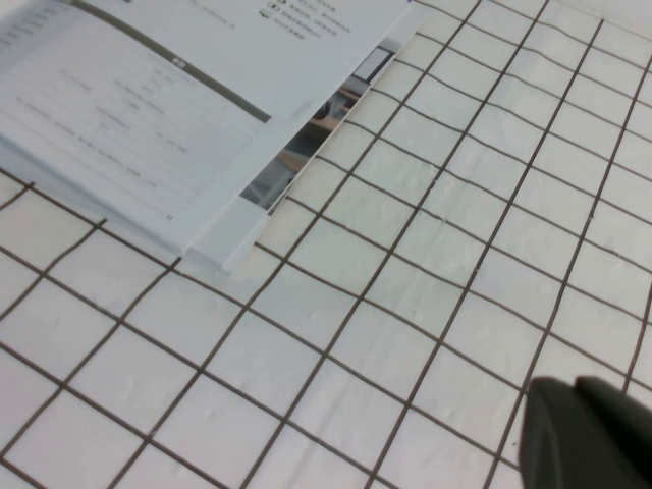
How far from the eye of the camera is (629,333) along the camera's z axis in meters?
0.339

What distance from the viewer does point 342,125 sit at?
1.296 ft

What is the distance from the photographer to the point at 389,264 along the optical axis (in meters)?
0.343

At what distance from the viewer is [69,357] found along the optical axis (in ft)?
0.959

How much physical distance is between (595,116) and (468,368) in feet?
0.740

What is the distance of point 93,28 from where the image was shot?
39.4 centimetres

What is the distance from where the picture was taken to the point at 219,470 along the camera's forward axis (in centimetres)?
27.4

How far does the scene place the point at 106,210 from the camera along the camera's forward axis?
334 mm

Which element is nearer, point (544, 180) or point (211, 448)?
point (211, 448)

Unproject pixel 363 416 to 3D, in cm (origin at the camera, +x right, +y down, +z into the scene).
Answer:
(1.9, 7.5, 29.5)

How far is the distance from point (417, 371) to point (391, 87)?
8.08 inches

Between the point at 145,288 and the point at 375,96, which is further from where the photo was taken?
the point at 375,96

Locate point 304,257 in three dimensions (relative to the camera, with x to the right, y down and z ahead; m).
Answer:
(-0.011, 0.000, 0.339)

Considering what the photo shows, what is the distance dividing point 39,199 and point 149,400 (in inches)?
5.16

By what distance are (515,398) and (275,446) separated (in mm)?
122

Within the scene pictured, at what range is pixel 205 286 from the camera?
321mm

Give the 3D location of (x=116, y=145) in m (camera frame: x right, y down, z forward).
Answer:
(-0.117, -0.064, 0.351)

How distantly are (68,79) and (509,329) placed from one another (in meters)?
0.290

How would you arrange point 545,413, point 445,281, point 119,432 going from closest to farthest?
point 545,413, point 119,432, point 445,281

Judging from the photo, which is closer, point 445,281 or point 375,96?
point 445,281

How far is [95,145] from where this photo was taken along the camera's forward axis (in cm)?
34.8

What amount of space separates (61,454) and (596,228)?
0.316m

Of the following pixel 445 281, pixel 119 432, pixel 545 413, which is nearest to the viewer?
pixel 545 413
